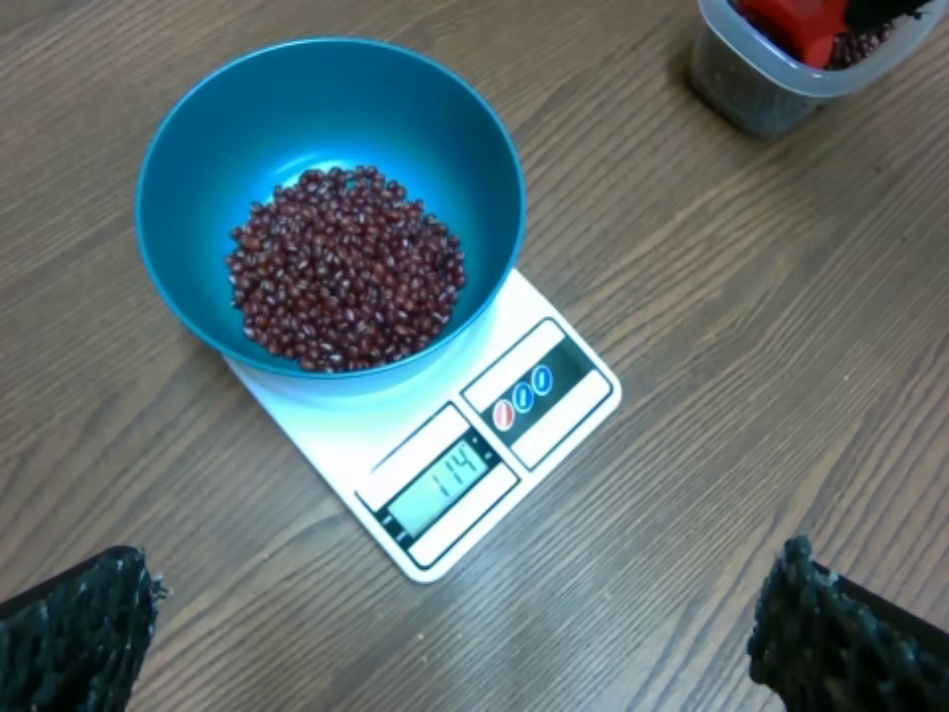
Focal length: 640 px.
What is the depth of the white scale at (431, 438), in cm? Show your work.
True size ~ 15.0 cm
Opposite edges: (325, 477), (536, 291)
Size in the image = sqrt((536 - 325)**2 + (477 - 291)**2) = 281 px
Distance = focal length * true size / size in the image = 640 * 15.0 / 281 = 34.2 cm
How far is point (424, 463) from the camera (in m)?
0.33
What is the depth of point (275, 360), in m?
0.31
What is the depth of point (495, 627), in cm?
32.3
